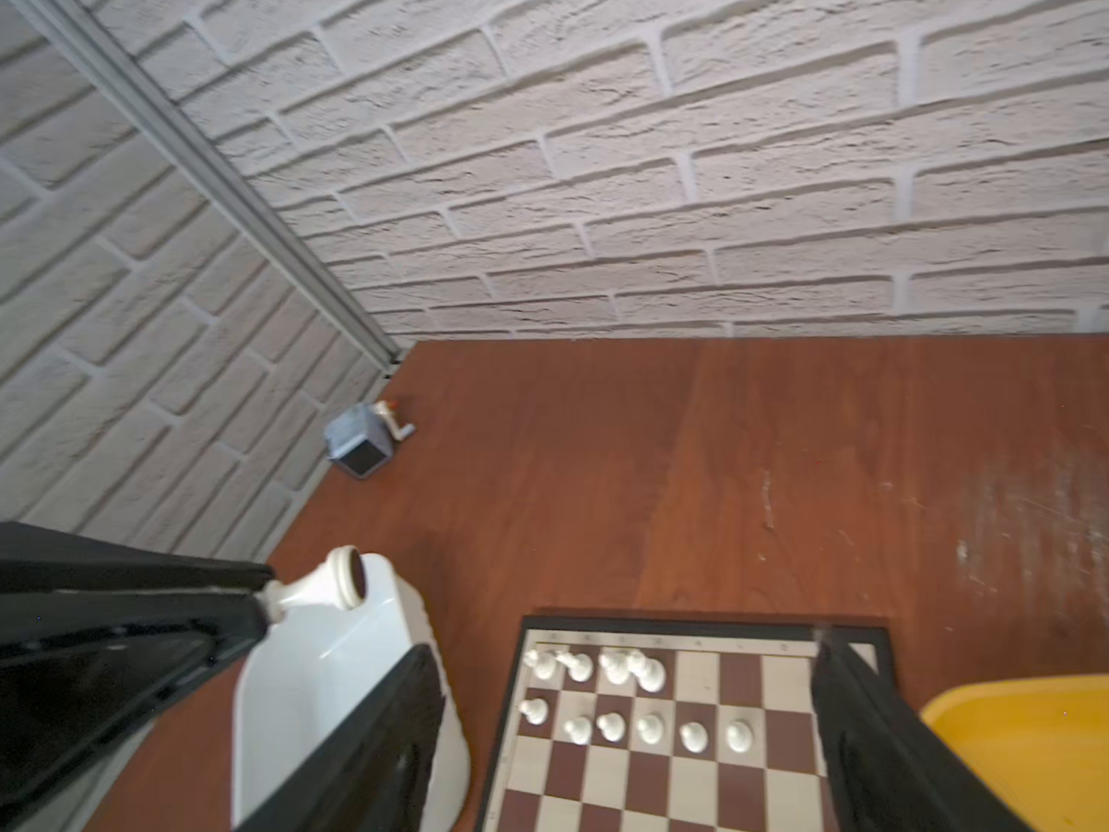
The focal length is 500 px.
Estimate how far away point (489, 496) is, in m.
0.568
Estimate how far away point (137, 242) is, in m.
0.592
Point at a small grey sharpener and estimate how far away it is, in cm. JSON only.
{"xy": [357, 438], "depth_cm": 63.6}
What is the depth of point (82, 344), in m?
0.553
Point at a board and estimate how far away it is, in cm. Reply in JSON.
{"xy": [627, 788], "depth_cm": 33.7}
